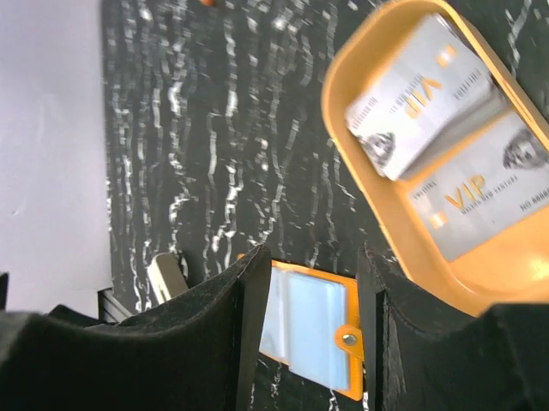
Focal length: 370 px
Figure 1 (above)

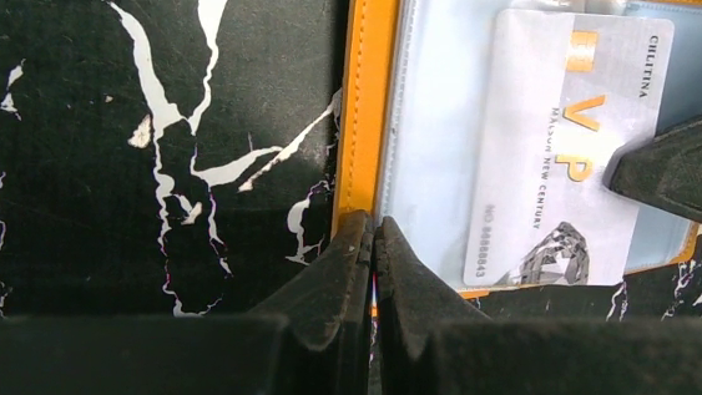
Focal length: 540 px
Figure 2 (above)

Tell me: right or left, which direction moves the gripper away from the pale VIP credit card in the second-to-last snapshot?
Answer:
left
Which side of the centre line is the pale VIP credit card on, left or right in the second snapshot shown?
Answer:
right
